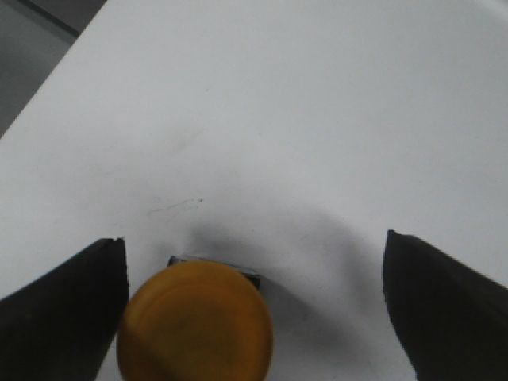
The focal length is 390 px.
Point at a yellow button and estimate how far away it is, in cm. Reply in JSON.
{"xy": [196, 323], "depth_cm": 9.6}
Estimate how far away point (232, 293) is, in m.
0.10
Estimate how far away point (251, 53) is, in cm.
19.1
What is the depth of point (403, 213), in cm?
18.1
